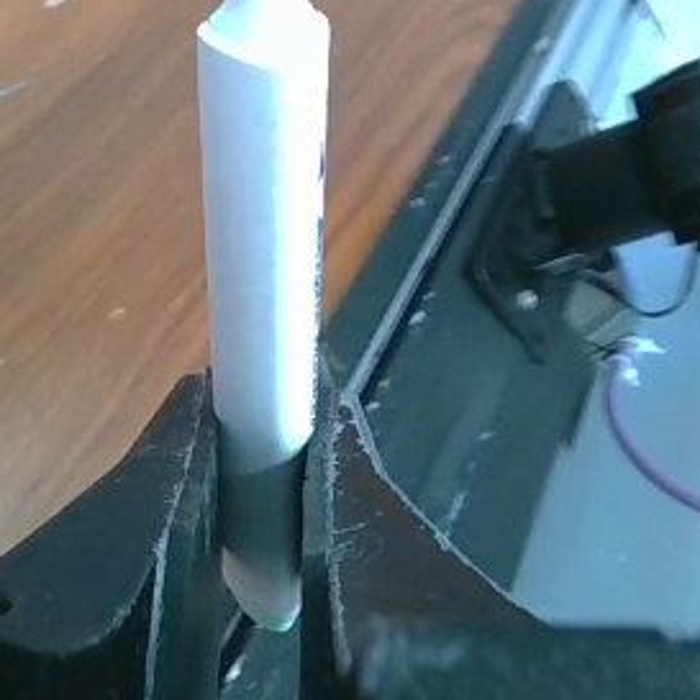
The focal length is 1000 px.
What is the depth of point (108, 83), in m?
0.355
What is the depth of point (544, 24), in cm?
65.6
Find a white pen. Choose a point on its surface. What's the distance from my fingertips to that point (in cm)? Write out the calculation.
Where the fingertips would meet: at (268, 401), depth ≈ 14.8 cm
White pen: at (262, 180), depth ≈ 9.4 cm
Ahead = object depth - fingertip depth = 9.4 - 14.8 = -5.4 cm
Right of the fingertips ≈ 0.2 cm
Down from the fingertips ≈ -3.0 cm
Straight-line distance = √(ahead² + right² + down²) = √((-5.4)² + 0.2² + (-3.0)²) = 6.2 cm
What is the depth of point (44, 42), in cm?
33.8
